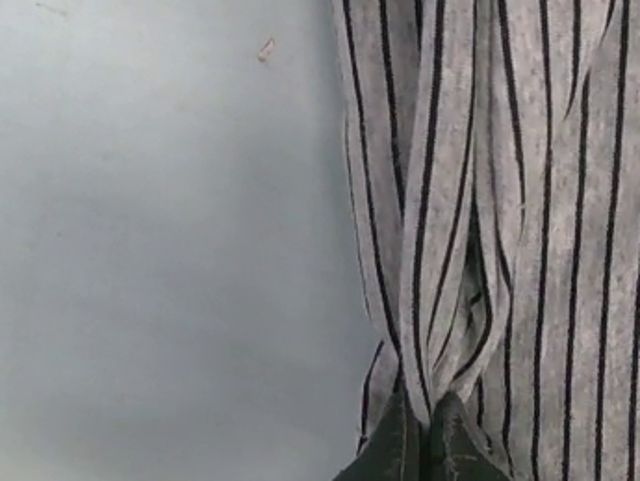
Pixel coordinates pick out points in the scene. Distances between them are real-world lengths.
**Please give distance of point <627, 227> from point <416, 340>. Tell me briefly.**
Close to 4.8 cm.

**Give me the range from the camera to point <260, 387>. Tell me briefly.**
Looks like 16.2 cm.

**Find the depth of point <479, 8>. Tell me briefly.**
Estimated at 13.3 cm.

